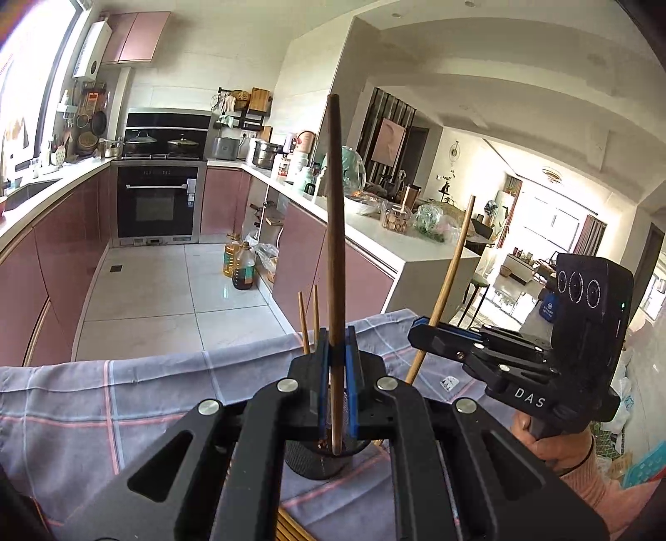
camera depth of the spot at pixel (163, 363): 0.29 metres
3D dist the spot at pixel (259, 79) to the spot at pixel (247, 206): 1.53 metres
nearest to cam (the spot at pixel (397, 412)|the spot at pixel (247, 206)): The spot at pixel (397, 412)
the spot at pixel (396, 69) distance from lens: 2.25 metres
